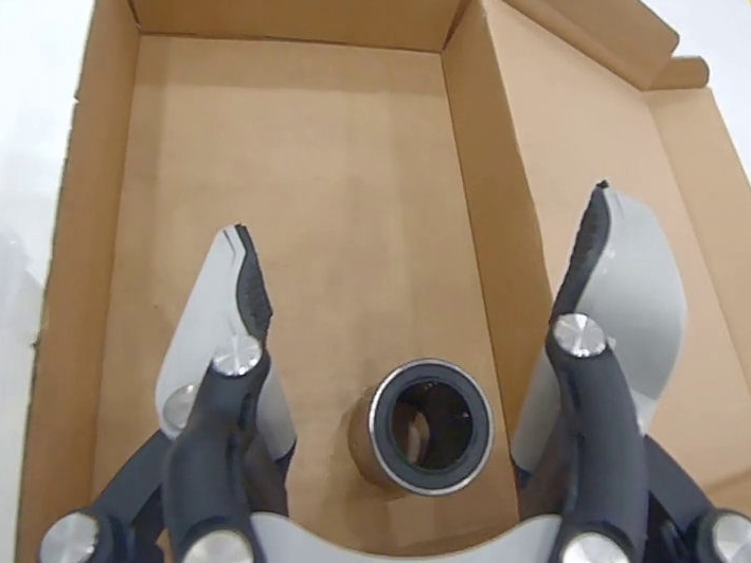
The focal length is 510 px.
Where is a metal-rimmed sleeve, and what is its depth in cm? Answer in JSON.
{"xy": [427, 425], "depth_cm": 24.1}
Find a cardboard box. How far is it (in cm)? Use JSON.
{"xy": [292, 2], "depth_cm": 31.2}
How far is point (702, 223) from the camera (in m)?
0.391
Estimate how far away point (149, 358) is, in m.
0.246
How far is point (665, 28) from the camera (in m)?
0.384
